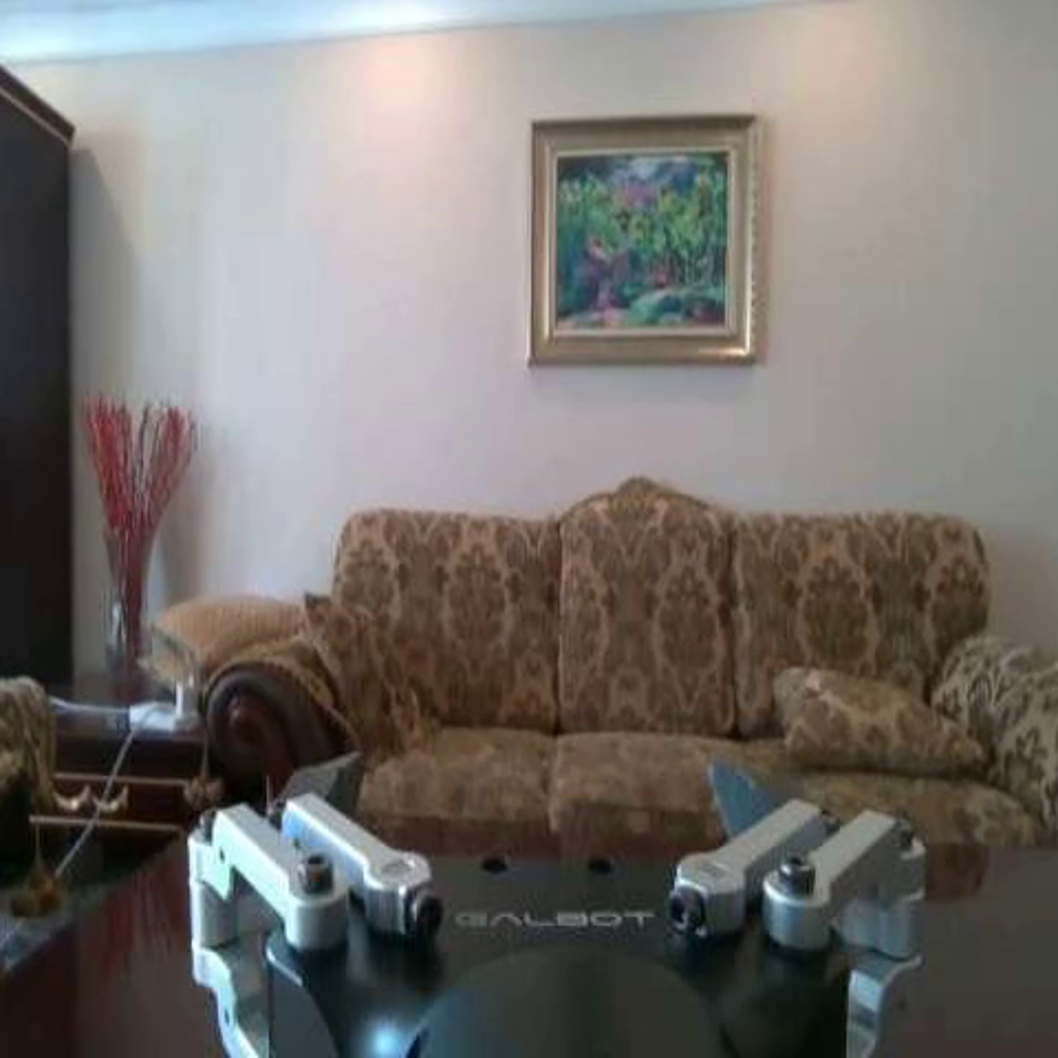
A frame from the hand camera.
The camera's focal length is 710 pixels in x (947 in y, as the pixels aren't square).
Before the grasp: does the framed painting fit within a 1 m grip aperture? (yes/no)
Yes.
